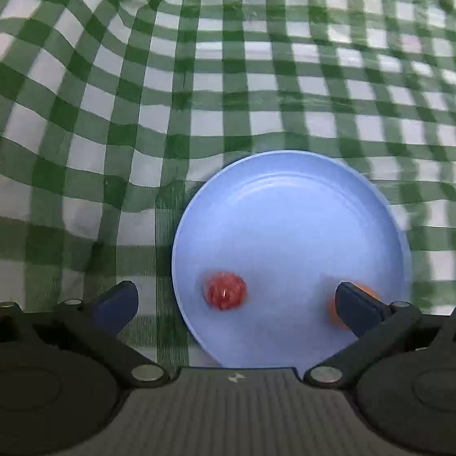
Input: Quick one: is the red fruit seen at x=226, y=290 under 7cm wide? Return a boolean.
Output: True
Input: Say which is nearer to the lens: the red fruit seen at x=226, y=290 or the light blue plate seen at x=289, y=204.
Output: The red fruit.
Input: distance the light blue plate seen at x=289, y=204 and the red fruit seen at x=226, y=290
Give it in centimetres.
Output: 9.7cm.
